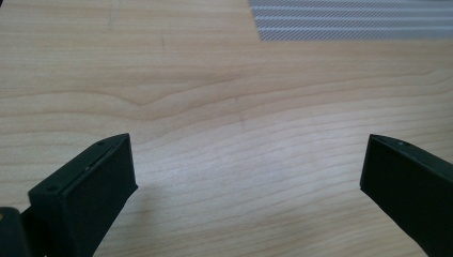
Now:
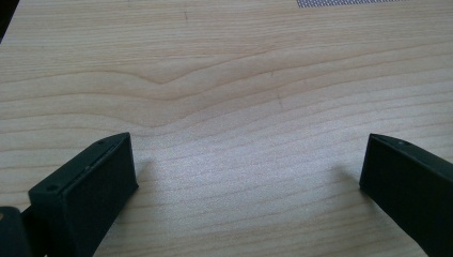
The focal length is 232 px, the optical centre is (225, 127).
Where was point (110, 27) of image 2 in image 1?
[92, 49]
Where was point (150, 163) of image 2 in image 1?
hidden
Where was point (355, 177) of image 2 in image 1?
[301, 185]
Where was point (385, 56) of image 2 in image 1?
[326, 87]
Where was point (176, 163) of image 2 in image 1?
[155, 176]
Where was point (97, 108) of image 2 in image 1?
[81, 126]
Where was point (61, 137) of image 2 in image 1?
[47, 153]
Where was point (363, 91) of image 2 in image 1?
[308, 116]
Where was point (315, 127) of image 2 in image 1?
[270, 145]
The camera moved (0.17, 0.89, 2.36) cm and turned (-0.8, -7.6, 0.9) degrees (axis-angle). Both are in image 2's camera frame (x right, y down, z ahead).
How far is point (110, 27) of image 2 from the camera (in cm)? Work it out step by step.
In image 1: (92, 49)
Lens distortion: small
With the camera's turn undone = (92, 49) rotated by (0.8, 7.6, -0.9) degrees = (129, 52)
Shift in y = 52 - 27 = 25 px
Pixels from centre = 52 - 127 = -75 px
Depth = (focal length * move down - pixels from centre * move ahead) / shift = (232 * 0.89 - (-75) * 2.36) / 25 = (206.48 - (-177)) / 25 = 383.48 / 25 = 15.3 cm
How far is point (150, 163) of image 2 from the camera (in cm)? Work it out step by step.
In image 1: hidden, so can't triangulate
Depth ~ 10.9 cm
